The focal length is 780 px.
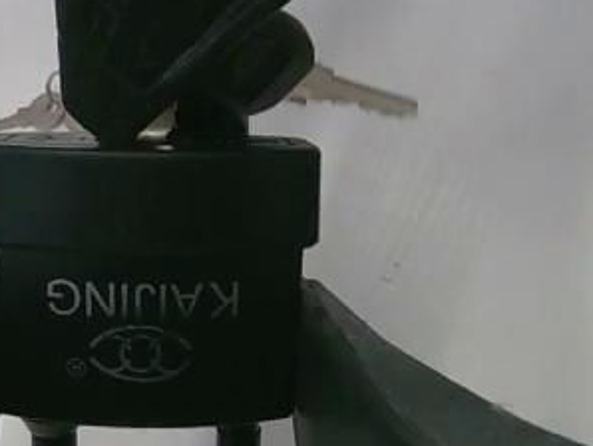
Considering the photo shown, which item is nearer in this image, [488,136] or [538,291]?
[538,291]

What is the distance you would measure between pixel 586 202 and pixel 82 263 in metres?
0.207

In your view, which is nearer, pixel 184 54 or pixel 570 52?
pixel 184 54

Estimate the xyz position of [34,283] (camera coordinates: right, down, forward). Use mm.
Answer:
(-42, 10, 121)

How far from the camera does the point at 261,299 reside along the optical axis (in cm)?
12.8

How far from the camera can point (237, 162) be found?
0.404ft

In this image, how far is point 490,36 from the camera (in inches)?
12.43

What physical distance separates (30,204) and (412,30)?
23.1 cm

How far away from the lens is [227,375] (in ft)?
0.419

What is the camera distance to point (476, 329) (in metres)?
0.262

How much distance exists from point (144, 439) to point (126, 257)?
15.0 centimetres

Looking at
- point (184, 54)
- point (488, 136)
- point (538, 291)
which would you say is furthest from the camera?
point (488, 136)

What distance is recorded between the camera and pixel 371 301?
0.269 meters

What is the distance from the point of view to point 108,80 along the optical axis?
11.5cm

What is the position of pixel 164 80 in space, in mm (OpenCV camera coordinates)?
(-20, -21, 115)

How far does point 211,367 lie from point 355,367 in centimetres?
3.4

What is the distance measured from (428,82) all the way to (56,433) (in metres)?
0.218

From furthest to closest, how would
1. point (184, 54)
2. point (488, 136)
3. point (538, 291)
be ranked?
point (488, 136) → point (538, 291) → point (184, 54)

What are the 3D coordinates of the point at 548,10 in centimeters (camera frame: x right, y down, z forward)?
(9.7, -8.3, 31.9)

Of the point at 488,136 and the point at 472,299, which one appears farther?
the point at 488,136

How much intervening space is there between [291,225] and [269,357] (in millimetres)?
22

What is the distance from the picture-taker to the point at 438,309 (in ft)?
0.873

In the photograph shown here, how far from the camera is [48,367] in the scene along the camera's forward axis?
123 mm
